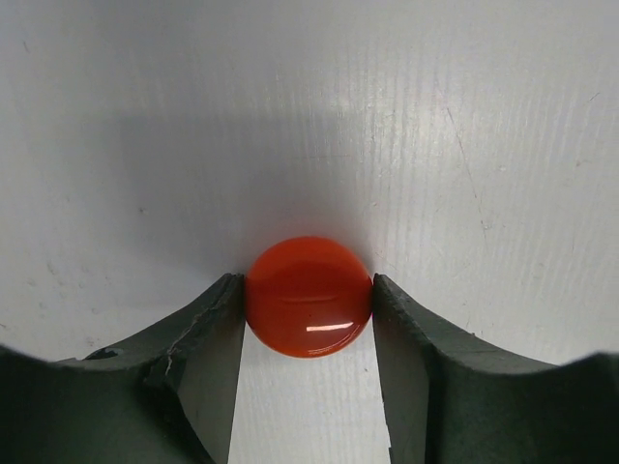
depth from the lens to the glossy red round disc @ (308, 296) Maybe 13.0 cm.
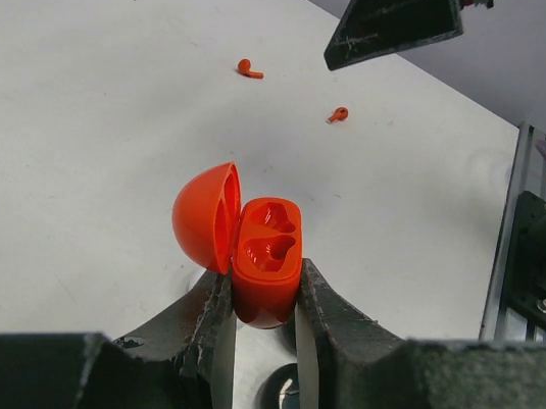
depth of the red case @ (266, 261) Maybe 12.1 cm.
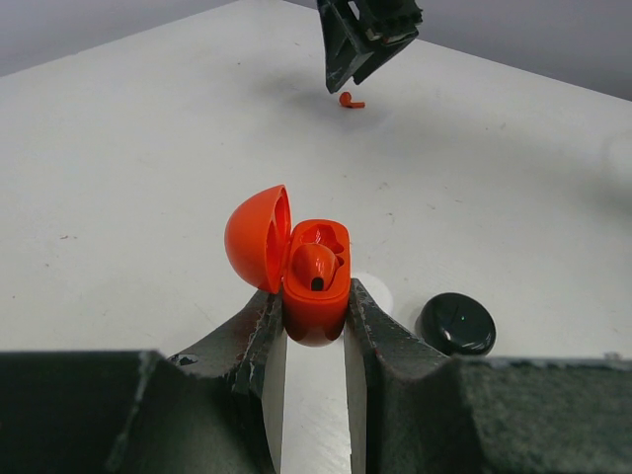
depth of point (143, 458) Maybe 3.7 cm.
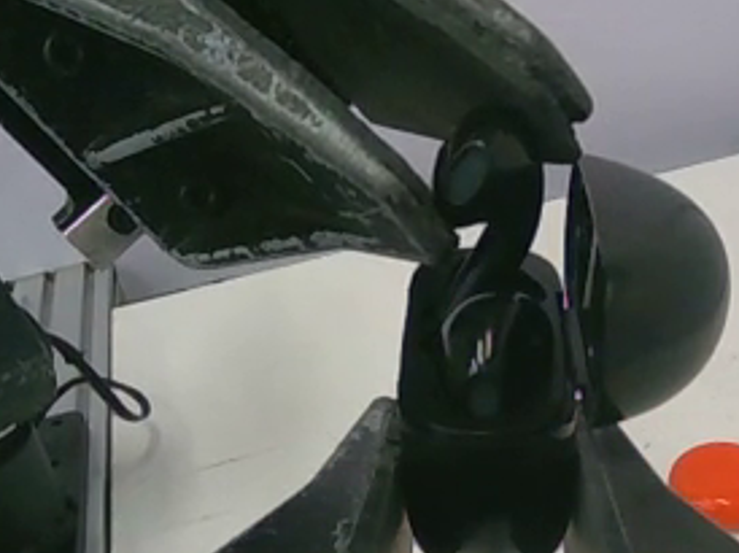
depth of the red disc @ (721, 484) Maybe 46.6 cm.
